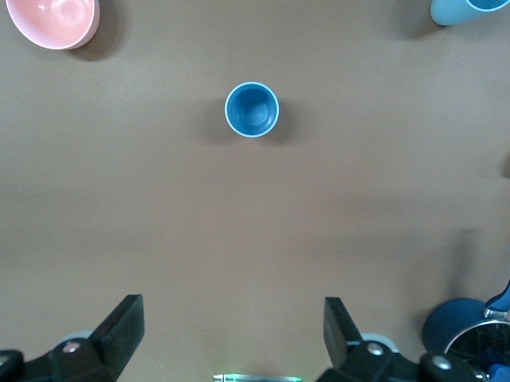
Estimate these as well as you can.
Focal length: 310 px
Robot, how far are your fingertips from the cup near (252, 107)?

about 433 mm

